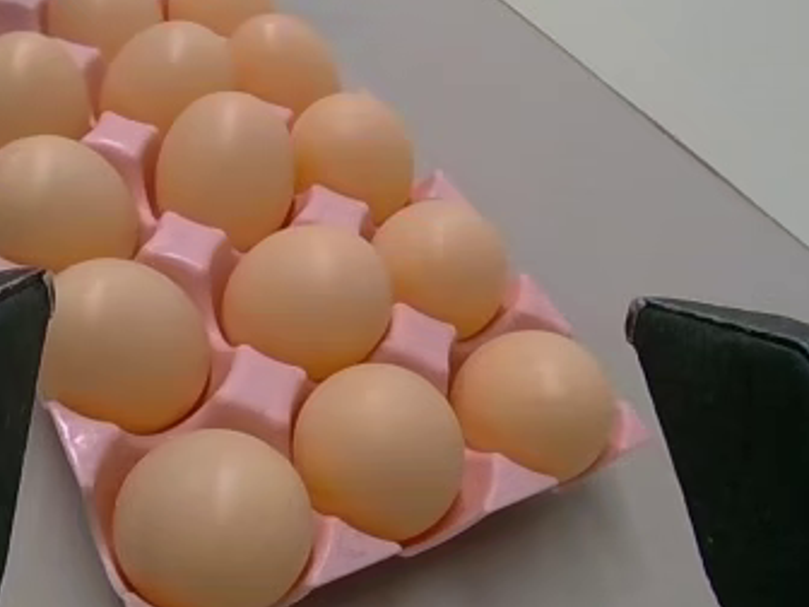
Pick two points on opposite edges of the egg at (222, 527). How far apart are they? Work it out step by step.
Real size: about 4.2 cm
Opposite edges: (111, 527), (314, 527)
Size in the image = 314 - 111 = 203 px
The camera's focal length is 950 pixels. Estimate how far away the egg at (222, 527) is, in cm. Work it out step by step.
Distance = focal length * real size / size in the image = 950 * 4.2 / 203 = 19.7 cm
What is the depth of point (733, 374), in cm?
8.2
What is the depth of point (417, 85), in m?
0.395
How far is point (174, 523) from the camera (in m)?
0.188
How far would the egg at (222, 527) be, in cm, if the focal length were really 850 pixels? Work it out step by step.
Distance = focal length * real size / size in the image = 850 * 4.2 / 203 = 17.6 cm
